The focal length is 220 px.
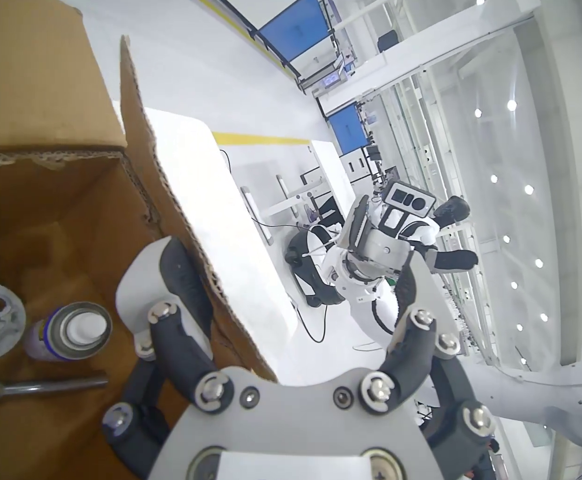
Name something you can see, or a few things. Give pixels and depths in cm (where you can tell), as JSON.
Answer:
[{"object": "metal rod", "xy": [55, 386]}, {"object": "spray can", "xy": [70, 328], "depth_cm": 16.3}]

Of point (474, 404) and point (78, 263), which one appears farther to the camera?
point (78, 263)

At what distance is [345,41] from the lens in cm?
488.9

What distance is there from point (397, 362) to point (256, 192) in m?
1.929

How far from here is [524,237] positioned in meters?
4.836

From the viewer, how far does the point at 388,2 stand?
4.467 m

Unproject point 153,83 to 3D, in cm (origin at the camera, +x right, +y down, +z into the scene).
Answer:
(-81.8, -92.4, 128.0)

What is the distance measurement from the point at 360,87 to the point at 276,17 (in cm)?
291.8

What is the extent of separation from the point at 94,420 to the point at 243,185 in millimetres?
1690

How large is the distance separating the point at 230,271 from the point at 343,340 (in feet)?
7.141

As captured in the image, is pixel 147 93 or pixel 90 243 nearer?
pixel 90 243

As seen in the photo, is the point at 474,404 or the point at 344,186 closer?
the point at 474,404

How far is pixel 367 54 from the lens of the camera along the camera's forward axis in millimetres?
5066

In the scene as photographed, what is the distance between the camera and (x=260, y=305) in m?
0.530

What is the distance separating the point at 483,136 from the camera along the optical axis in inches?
193.45

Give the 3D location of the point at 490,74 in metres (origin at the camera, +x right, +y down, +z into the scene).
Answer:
(4.332, -3.627, 4.300)

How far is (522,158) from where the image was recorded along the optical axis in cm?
441.1

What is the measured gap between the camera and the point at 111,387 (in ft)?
0.787
